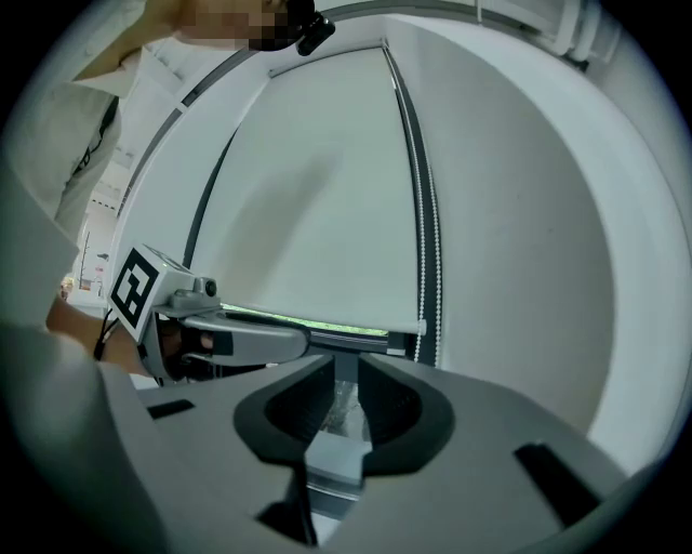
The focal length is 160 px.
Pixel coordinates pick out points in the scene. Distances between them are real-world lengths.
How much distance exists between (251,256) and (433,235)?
1.331ft

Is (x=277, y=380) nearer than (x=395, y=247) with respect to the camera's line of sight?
Yes

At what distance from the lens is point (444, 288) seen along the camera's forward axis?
0.226 meters

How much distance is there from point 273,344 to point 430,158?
15.89 inches

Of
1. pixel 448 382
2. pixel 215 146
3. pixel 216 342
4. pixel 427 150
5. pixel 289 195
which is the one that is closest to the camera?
pixel 448 382

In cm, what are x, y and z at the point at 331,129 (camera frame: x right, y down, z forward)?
(-4.6, -42.7, 38.8)

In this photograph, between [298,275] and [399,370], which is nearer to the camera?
[399,370]

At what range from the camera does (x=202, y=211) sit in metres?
0.489

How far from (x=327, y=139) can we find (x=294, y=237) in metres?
0.308

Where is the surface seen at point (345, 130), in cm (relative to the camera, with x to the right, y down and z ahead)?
(-0.4, -40.7, 37.5)

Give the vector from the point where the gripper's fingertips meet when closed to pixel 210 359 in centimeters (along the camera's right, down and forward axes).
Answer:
(-9.9, 1.4, -1.1)

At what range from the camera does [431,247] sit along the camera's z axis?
9.85 inches

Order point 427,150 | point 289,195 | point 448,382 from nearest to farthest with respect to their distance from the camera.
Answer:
point 448,382 → point 427,150 → point 289,195

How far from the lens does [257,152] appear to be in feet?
1.495

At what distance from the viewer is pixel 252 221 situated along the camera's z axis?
0.395m

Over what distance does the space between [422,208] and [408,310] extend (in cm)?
18.3

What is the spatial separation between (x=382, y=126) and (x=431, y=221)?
0.332 metres

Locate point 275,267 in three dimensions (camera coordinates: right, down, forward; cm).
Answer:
(-16.2, -1.3, 35.0)

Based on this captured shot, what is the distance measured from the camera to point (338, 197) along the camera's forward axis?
0.337m

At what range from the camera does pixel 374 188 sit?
1.052 ft

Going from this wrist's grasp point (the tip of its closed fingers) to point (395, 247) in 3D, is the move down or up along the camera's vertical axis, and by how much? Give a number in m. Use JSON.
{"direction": "up", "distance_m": 0.102}

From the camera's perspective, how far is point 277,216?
37.2 cm

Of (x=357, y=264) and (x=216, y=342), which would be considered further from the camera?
(x=357, y=264)

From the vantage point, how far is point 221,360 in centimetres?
9.6

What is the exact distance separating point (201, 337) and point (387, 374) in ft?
0.446

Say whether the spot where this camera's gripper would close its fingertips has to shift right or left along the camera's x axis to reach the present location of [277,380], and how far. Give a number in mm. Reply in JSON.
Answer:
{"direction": "left", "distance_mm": 26}

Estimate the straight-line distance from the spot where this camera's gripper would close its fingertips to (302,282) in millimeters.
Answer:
239
